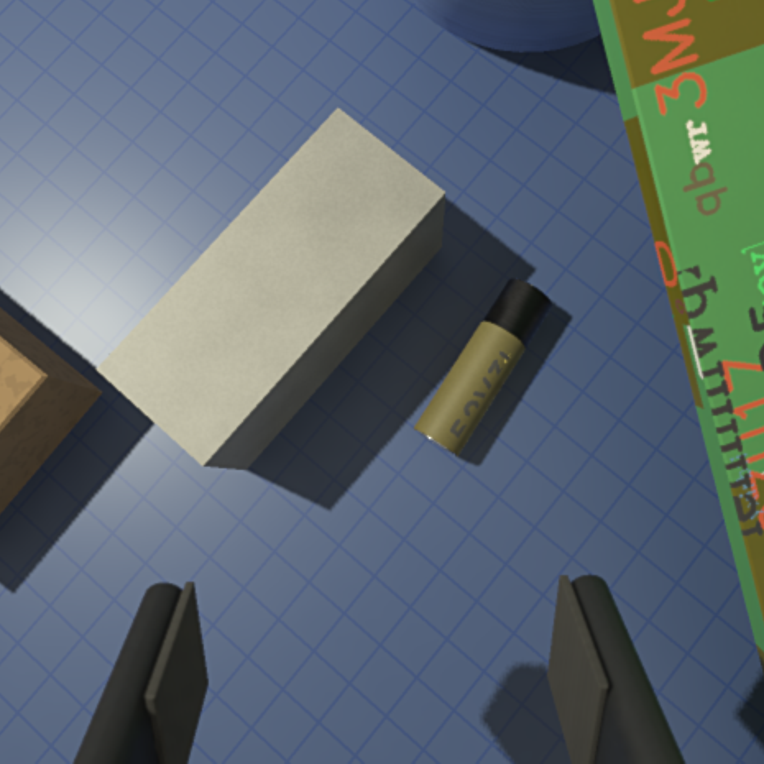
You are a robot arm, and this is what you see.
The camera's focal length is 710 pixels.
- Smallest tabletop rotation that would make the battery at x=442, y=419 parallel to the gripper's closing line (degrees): 56°
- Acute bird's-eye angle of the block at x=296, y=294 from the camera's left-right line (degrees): 49°
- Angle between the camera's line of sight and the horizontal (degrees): 81°
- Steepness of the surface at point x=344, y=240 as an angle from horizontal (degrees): 0°
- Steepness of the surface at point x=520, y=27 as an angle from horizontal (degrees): 76°
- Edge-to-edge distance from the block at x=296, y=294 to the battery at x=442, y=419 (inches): 0.9 in
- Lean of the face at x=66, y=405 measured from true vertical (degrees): 0°
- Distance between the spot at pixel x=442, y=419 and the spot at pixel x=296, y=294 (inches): 2.0 in
